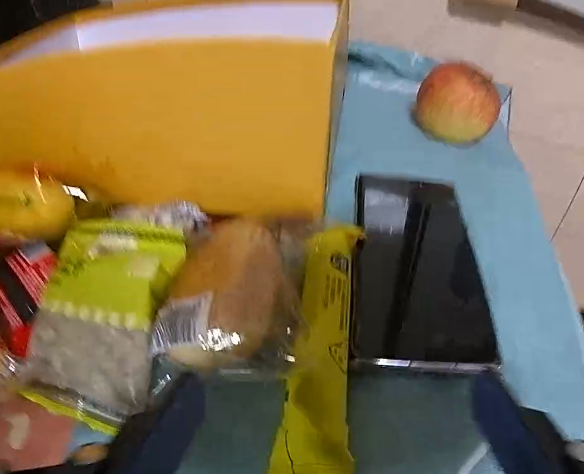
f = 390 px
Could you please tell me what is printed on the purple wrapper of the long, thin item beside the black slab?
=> The long, thin item beside the black slab is actually yellow rather than purple, and its dark printing is too blurry to read.
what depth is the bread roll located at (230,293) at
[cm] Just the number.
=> 14.4
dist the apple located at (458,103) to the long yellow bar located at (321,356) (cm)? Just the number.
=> 25.3
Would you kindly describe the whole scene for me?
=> Several items, including packaged food, lie on a blue-green surface in front of a large yellow-orange box. A shiny black slab rests to the right of the packages, and a red and yellow fruit sits farther back. The dark, blurry tips of what appears to be a gripper show at the bottom of the view.
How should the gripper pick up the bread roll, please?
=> Please grip it gently from the sides with light force, as the soft roll could be squashed inside its clear plastic wrapping.
